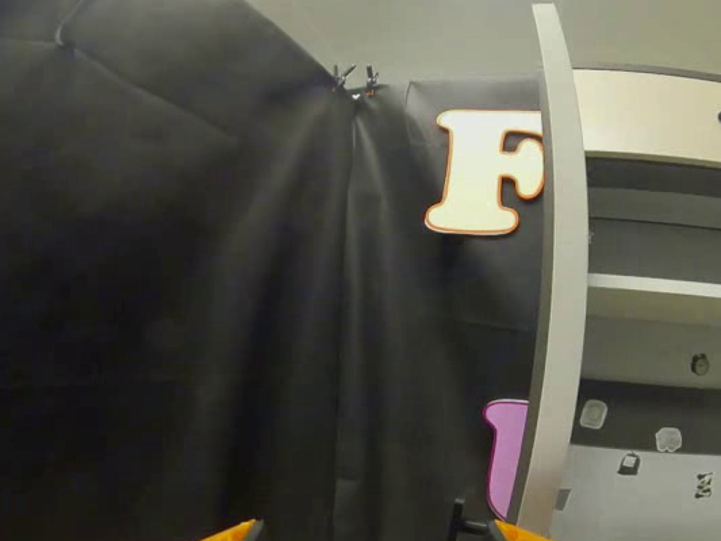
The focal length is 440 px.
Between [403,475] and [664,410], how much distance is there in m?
0.66

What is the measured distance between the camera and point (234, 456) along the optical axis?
0.66 meters

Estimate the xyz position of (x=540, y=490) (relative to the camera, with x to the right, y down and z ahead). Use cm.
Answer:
(8.5, 11.4, 16.5)

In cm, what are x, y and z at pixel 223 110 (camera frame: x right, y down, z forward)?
(-21.4, -29.5, 62.3)

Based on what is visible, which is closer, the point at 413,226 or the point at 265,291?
the point at 265,291

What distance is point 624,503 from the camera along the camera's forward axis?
0.58m

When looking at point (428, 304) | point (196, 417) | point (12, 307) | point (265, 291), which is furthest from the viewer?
point (428, 304)

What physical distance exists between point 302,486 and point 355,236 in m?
0.71

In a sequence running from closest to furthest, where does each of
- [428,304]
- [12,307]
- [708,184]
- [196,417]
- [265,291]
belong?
[12,307], [708,184], [196,417], [265,291], [428,304]

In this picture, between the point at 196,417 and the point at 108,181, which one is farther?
the point at 196,417

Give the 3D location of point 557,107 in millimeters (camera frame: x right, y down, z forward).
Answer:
(107, -108, 209)

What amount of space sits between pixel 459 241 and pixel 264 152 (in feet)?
1.67

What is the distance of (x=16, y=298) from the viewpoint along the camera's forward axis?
0.33 metres

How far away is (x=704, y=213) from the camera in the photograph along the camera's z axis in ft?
1.77

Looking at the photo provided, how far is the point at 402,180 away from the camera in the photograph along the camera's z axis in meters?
1.10

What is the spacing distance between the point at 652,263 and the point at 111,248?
2.751 feet

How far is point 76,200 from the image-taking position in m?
0.39

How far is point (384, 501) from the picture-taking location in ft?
3.20

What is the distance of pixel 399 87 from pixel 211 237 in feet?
2.75

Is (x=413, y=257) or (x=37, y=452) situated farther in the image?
(x=413, y=257)

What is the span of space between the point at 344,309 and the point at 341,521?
2.140 ft

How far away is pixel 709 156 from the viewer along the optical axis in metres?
0.38

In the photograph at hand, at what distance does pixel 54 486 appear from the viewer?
0.34 m
